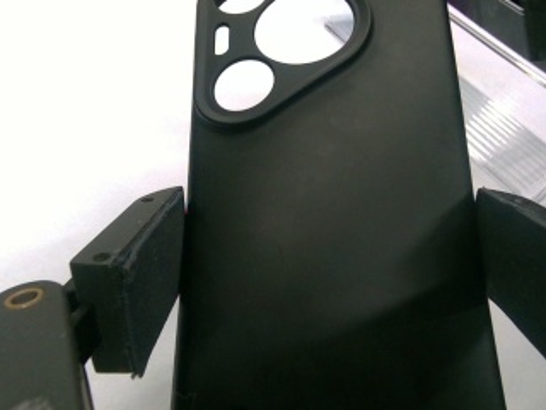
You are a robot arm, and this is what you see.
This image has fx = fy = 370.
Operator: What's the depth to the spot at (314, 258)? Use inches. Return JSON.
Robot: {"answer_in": 3.6}
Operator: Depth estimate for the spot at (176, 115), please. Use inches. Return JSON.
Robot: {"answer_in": 9.6}
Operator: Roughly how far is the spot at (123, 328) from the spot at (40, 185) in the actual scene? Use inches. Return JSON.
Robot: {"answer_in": 6.1}
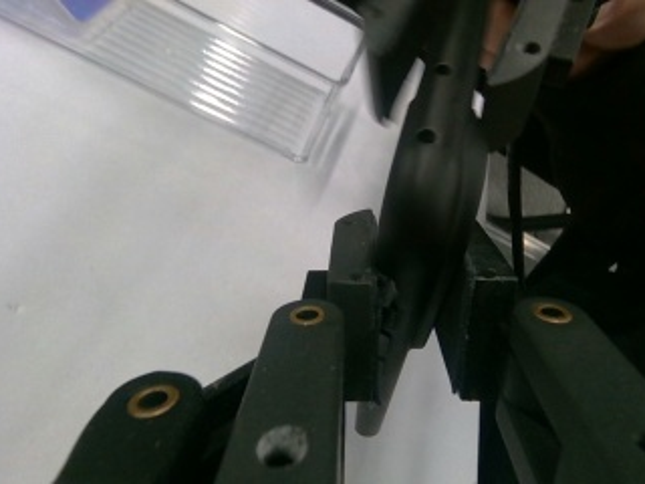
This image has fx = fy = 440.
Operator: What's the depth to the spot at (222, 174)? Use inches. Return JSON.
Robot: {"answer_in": 11.5}
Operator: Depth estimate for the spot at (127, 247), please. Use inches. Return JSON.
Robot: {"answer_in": 9.5}
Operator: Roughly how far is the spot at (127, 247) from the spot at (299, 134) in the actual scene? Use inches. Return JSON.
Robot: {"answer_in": 6.1}
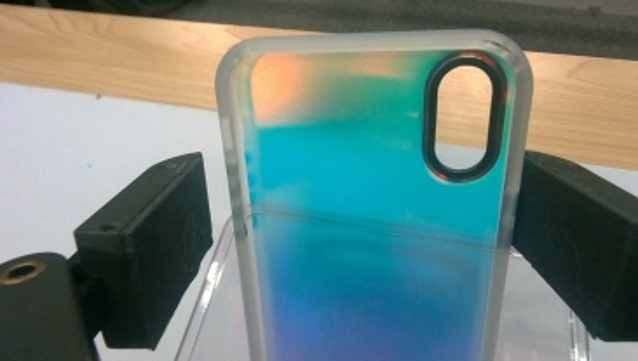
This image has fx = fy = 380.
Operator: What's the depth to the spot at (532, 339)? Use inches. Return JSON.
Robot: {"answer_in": 6.4}
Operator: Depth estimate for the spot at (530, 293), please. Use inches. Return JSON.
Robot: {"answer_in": 6.7}
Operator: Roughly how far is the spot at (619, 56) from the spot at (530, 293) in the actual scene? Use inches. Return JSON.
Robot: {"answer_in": 50.0}
